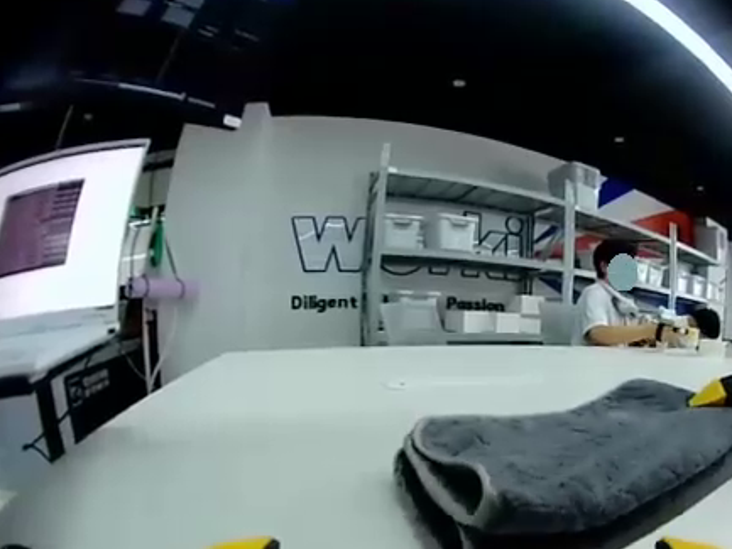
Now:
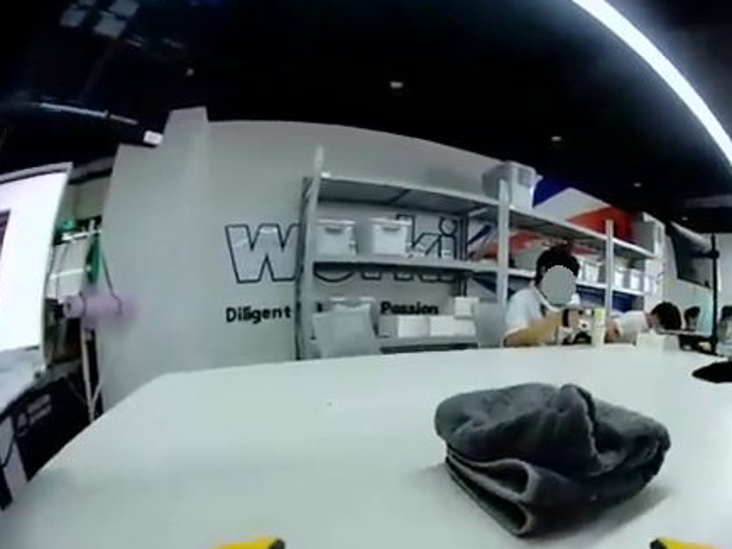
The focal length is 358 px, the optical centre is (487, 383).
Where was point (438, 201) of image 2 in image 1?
[505, 200]
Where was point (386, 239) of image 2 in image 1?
[453, 235]
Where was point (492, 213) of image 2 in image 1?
[558, 213]
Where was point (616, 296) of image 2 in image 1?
[679, 302]
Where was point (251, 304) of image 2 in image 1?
[316, 294]
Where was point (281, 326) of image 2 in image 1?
[347, 316]
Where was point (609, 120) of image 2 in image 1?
[671, 123]
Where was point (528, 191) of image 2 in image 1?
[593, 192]
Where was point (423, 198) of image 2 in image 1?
[490, 196]
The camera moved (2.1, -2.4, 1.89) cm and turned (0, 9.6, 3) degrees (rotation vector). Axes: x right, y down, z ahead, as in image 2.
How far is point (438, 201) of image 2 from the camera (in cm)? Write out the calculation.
Match in image 1: (505, 200)
Lens distortion: too large to triangulate
Depth by eye ~ 263.2 cm
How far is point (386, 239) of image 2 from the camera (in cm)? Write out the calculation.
Match in image 1: (453, 235)
Lens distortion: too large to triangulate
Depth by eye ~ 220.4 cm
